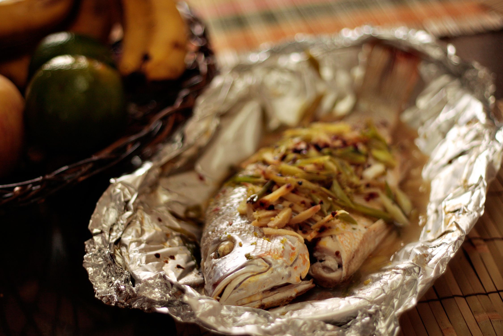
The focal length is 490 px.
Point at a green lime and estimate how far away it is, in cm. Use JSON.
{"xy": [74, 104], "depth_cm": 37.1}
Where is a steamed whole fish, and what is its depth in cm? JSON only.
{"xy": [302, 214], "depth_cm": 32.5}
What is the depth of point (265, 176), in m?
0.357
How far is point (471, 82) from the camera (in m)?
0.440
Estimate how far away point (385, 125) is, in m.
0.452
